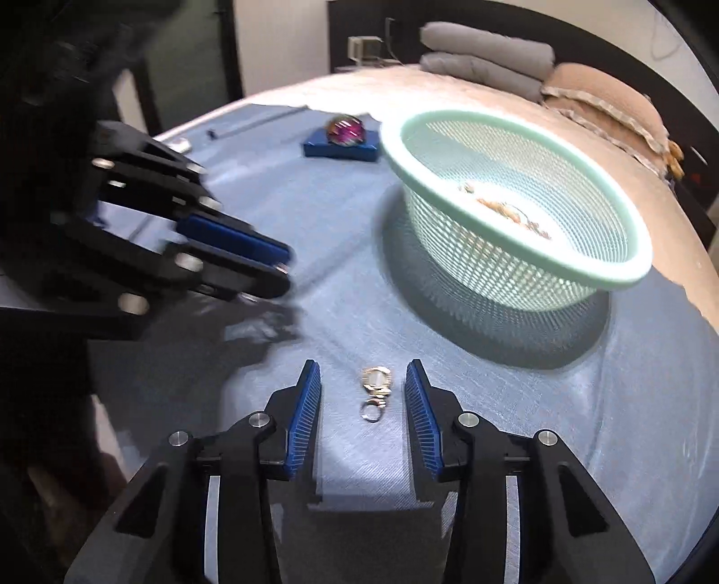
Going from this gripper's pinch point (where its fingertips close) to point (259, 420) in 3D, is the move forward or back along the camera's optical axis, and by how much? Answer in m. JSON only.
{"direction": "back", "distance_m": 0.054}

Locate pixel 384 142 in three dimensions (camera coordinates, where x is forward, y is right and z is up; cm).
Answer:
(13.5, 1.5, 8.6)

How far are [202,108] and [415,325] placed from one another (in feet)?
5.936

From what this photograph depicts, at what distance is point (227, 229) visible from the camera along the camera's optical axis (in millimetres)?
110

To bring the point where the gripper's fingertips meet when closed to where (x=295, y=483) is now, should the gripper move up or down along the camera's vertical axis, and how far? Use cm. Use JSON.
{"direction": "down", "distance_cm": 4.6}

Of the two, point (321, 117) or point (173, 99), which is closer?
point (321, 117)

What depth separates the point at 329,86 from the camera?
1.952ft

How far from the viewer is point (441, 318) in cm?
15.3

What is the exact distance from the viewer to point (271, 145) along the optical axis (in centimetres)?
30.9

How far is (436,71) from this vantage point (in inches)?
35.94

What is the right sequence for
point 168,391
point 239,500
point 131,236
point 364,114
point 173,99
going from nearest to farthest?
point 239,500, point 168,391, point 131,236, point 364,114, point 173,99

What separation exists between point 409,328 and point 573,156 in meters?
0.215

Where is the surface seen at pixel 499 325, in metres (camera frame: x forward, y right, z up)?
(0.149, 0.085, -0.016)

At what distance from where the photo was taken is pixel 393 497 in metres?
0.097

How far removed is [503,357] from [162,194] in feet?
0.651

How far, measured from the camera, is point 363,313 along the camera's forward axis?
0.509 ft

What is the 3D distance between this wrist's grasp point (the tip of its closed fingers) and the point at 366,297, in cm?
4.9

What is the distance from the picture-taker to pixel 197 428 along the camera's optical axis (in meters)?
0.112

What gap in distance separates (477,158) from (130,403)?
32.6 cm

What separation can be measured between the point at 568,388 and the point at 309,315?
16.1 cm

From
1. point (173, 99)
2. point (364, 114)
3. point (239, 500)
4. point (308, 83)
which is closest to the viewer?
point (239, 500)

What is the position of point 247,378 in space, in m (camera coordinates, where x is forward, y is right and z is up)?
(0.131, -0.057, -0.041)

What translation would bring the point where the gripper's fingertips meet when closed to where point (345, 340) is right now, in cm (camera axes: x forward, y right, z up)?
(1.6, -0.7, 1.4)

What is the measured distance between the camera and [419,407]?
0.308 ft

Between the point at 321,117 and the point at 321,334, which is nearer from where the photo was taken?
the point at 321,334

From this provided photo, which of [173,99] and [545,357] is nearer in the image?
[545,357]
